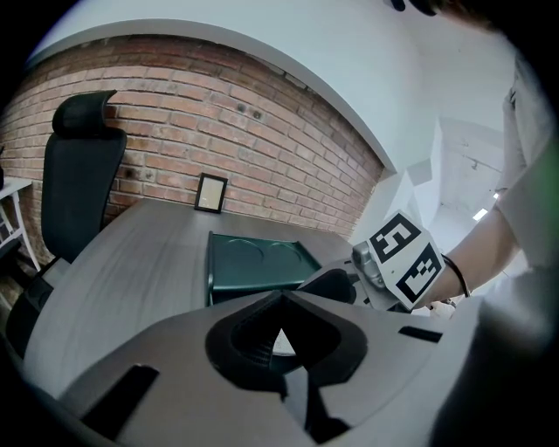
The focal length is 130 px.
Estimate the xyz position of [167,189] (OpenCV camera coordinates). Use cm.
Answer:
(-46.1, -13.8, 44.7)

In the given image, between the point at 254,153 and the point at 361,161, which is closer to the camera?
the point at 254,153

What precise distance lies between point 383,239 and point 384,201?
107.4 centimetres

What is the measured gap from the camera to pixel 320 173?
0.70 metres

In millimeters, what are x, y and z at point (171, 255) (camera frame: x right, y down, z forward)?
(-258, 79, 265)

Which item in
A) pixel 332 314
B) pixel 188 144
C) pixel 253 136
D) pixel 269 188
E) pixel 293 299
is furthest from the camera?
pixel 269 188

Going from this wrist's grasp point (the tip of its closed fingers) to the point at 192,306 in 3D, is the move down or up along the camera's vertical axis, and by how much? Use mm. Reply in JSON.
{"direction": "down", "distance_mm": 99}

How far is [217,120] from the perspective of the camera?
408 mm

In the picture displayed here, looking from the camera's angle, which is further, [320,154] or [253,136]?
[320,154]

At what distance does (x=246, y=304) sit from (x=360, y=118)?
2.692 ft

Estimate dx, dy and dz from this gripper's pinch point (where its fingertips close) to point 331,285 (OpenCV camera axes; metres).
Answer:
(0.080, 0.050, 0.085)

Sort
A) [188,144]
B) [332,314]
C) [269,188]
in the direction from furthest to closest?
[269,188] > [188,144] > [332,314]

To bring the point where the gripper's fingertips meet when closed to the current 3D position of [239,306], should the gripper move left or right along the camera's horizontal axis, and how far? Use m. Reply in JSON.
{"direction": "left", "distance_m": 0.033}

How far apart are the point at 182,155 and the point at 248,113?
0.31 metres

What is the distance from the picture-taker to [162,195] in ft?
1.46

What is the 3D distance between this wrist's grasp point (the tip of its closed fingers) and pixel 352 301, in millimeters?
89

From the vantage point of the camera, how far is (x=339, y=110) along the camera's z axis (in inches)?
19.82

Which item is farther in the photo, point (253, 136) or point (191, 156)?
point (253, 136)

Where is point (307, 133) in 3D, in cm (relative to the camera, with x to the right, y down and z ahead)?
(14.9, -44.5, 56.8)

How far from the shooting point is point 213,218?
1.631ft

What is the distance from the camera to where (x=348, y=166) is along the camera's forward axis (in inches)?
29.74

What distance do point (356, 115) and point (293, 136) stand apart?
337 millimetres

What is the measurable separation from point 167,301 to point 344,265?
1.012ft

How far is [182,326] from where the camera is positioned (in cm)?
4.6

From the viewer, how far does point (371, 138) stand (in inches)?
23.34

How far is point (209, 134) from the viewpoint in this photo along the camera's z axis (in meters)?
0.42

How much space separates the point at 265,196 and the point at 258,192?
1.57 inches
